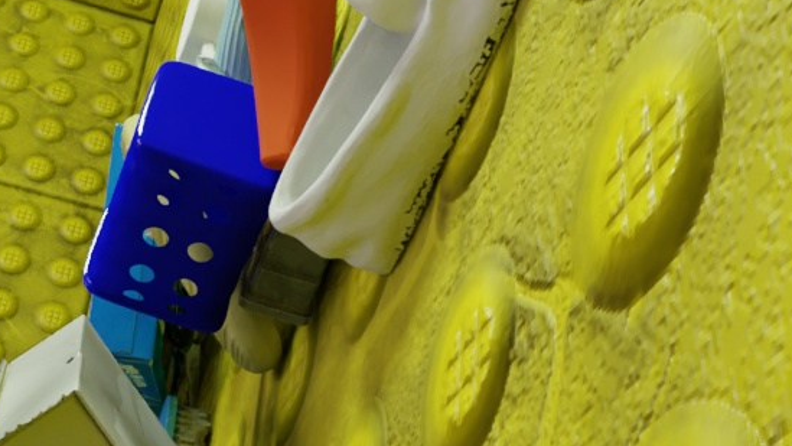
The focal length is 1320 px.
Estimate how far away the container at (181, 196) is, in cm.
72.3
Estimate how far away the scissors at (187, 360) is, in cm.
105.1
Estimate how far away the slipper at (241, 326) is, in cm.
83.6
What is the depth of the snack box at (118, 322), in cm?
109.3
